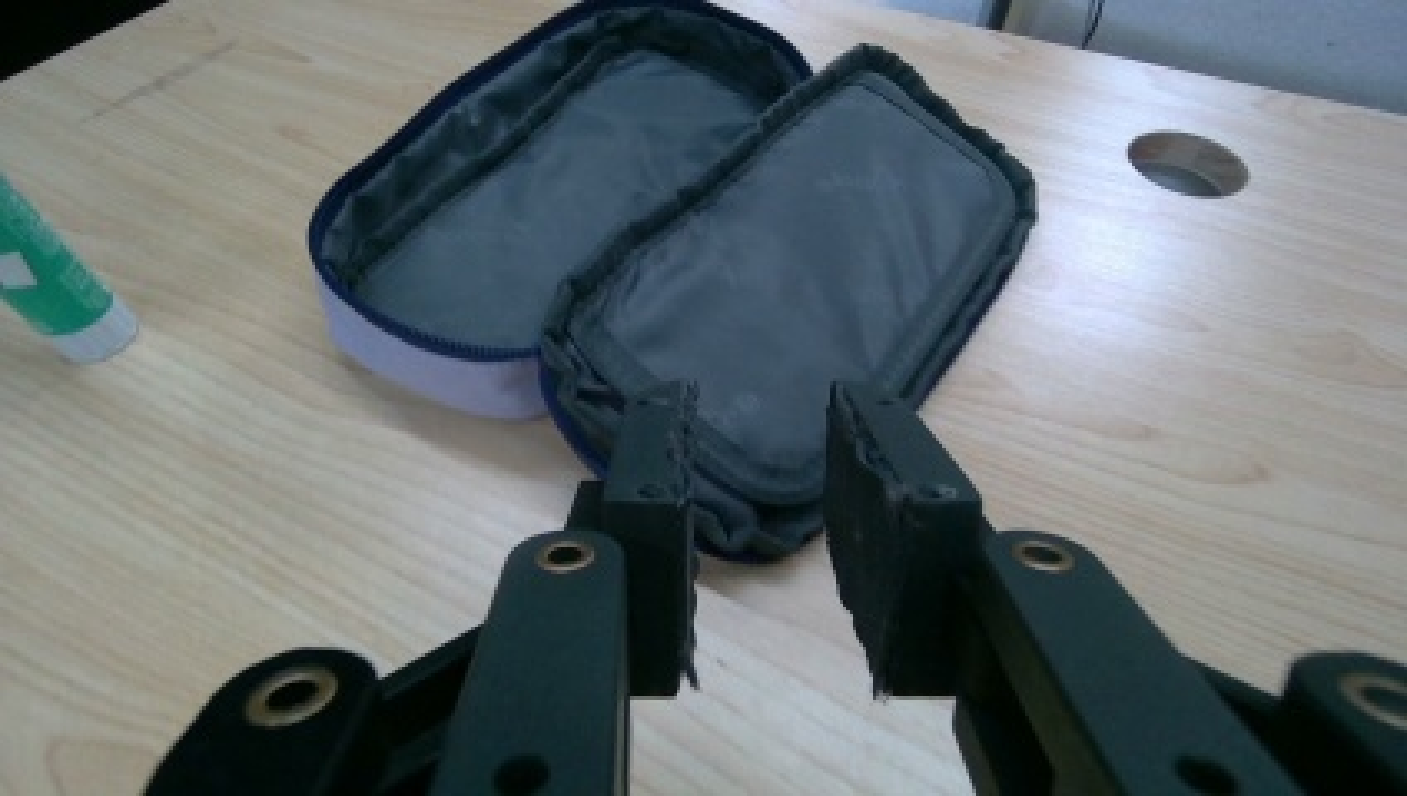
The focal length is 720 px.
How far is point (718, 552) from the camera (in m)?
0.20
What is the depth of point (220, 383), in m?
0.25
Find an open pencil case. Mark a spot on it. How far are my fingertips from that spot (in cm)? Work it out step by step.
Where the fingertips would meet: pixel (759, 439), depth ≈ 11.2 cm
Open pencil case: pixel (698, 250), depth ≈ 22.6 cm
Ahead = object depth - fingertip depth = 22.6 - 11.2 = 11.4 cm
Right of the fingertips ≈ -1.0 cm
Down from the fingertips ≈ -5.2 cm
Straight-line distance = √(ahead² + right² + down²) = √(11.4² + (-1.0)² + (-5.2)²) = 12.6 cm
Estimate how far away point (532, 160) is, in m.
0.30
